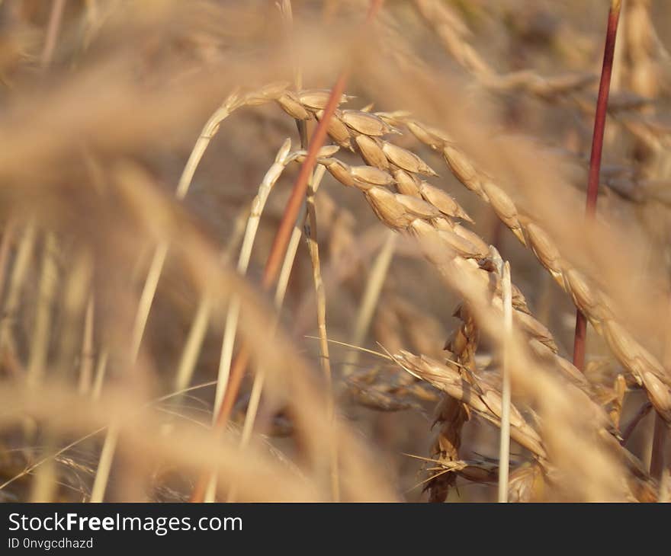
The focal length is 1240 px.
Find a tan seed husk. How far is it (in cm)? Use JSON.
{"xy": [366, 123], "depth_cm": 23.0}
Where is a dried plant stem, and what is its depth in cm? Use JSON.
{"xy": [236, 310], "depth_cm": 23.7}
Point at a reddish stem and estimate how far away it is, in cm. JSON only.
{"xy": [598, 158], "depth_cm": 27.4}
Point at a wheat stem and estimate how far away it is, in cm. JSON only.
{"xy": [505, 388], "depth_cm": 22.9}
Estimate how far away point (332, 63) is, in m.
0.226
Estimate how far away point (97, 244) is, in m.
0.223
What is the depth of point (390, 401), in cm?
30.6
